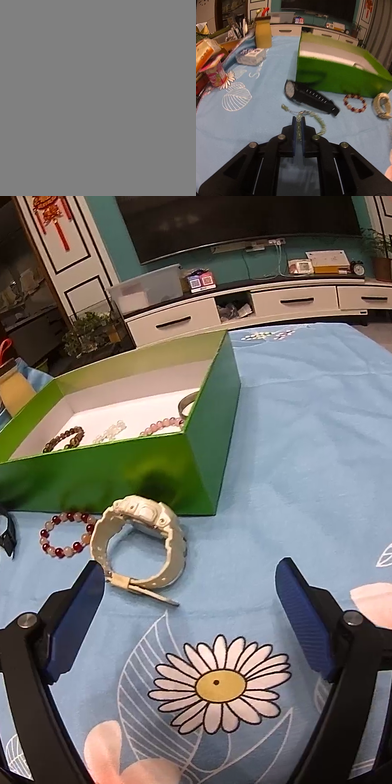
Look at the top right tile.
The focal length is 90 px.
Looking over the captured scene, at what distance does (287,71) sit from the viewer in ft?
0.744

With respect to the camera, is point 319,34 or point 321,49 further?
point 319,34

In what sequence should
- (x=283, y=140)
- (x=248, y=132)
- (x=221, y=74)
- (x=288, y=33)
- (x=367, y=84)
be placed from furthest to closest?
(x=288, y=33), (x=221, y=74), (x=367, y=84), (x=248, y=132), (x=283, y=140)

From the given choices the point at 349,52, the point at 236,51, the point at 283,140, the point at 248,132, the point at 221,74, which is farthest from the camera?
the point at 349,52

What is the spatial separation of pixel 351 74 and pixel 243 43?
12.93 inches

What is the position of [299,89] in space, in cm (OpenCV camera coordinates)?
(0.9, -1.4, 15.3)

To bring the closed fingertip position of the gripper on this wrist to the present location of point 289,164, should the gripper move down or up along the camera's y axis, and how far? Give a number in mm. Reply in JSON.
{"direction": "down", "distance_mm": 60}

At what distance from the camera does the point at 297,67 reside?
0.498 ft

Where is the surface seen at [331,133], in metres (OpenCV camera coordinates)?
(0.060, 0.058, 0.134)

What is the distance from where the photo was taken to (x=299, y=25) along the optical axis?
1313 mm

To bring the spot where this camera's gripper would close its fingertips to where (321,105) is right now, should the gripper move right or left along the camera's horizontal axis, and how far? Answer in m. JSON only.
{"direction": "right", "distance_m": 0.040}

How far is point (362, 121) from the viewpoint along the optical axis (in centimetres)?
14.6

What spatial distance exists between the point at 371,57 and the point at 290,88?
1.091 ft

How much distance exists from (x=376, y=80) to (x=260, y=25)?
400 mm

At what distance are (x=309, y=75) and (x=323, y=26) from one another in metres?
2.040

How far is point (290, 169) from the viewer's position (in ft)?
0.321

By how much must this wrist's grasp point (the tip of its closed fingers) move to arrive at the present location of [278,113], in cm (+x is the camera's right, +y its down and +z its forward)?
(-3.2, -0.6, 2.2)

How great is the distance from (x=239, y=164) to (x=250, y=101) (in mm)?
132

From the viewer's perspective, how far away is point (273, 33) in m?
1.392

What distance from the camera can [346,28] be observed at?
1519 mm

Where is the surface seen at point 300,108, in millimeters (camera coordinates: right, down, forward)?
(12, 19, 161)

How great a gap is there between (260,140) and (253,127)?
26 millimetres

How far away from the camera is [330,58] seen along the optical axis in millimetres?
295

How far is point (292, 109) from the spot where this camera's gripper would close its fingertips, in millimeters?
32

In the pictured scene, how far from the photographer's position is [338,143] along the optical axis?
0.122 meters

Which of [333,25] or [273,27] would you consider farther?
[333,25]

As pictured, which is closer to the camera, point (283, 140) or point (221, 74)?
point (283, 140)
